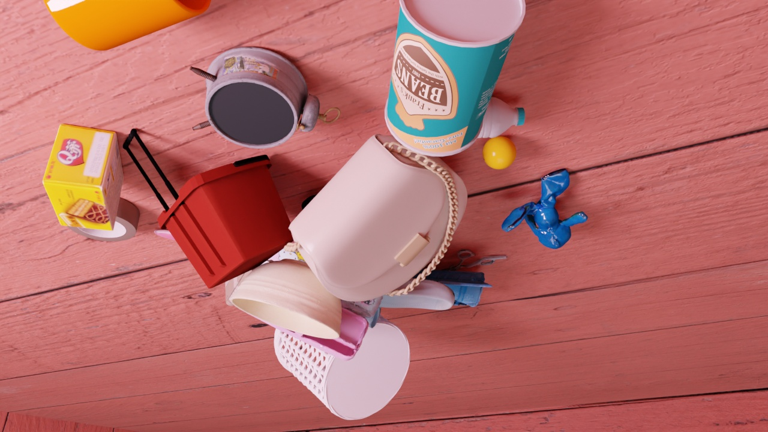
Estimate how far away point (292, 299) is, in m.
0.701
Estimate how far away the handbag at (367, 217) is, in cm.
68.7
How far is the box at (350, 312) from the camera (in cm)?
81.9
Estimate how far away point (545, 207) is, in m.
0.770
